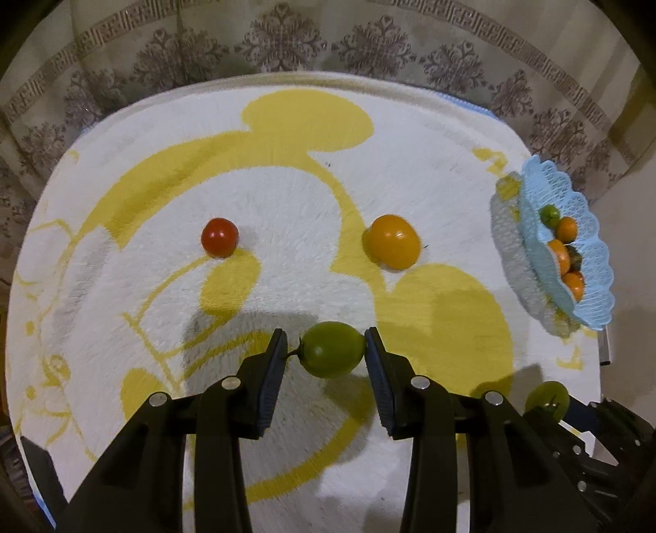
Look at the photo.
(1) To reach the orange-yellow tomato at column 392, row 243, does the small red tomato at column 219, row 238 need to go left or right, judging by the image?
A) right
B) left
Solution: A
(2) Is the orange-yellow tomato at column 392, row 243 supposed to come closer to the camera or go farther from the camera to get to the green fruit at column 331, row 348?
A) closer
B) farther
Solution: A
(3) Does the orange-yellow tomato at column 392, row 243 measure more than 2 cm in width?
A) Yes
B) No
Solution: A
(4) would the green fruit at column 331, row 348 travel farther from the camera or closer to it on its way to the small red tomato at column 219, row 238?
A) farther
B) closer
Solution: A
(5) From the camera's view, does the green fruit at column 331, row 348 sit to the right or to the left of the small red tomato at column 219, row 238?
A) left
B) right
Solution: B
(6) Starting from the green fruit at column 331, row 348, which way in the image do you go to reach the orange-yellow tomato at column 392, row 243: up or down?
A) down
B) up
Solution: B
